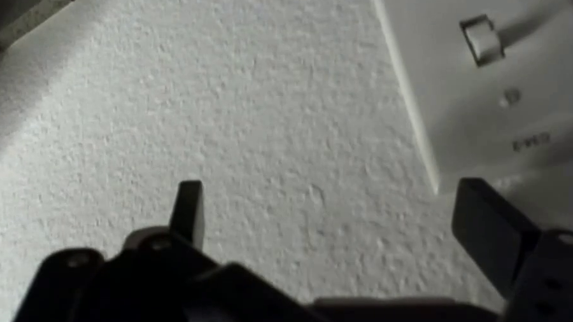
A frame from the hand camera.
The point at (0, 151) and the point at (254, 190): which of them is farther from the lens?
the point at (0, 151)
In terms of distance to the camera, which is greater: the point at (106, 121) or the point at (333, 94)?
the point at (106, 121)
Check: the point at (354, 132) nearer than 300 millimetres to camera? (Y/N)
Y
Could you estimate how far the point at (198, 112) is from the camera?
269 millimetres
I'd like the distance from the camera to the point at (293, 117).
234 millimetres
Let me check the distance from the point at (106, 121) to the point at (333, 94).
169 millimetres
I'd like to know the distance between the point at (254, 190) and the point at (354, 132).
56 millimetres
